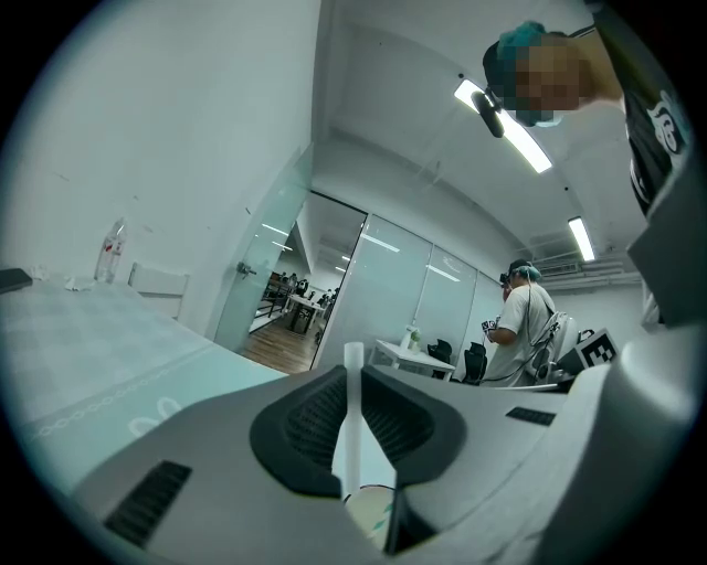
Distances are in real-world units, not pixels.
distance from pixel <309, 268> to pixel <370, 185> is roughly 217 cm
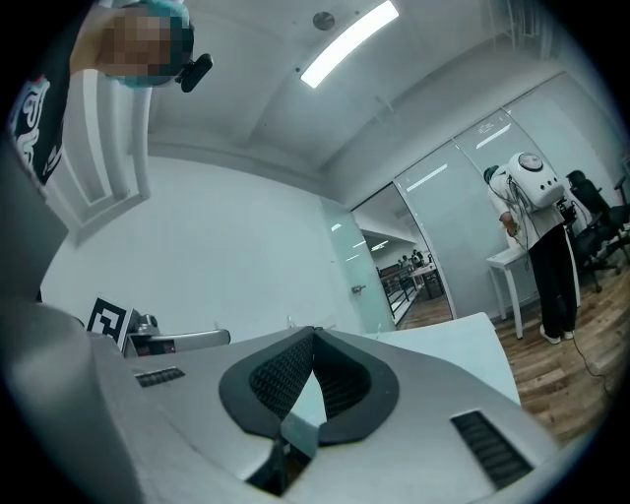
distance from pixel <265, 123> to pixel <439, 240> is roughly 291 cm
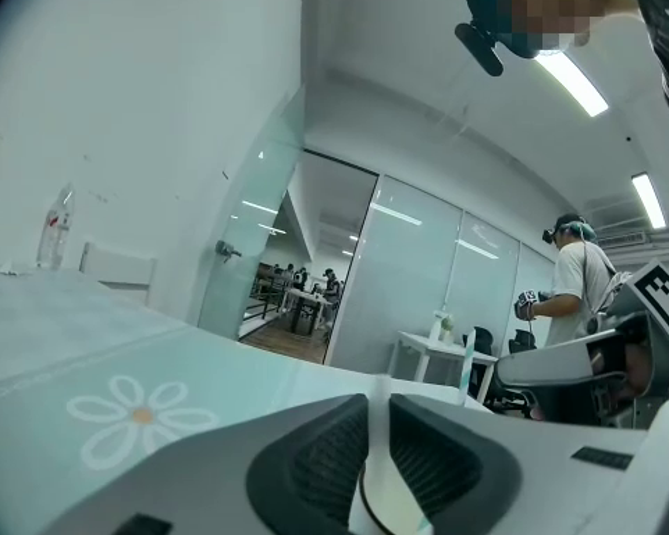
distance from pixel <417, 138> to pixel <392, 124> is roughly 35 cm
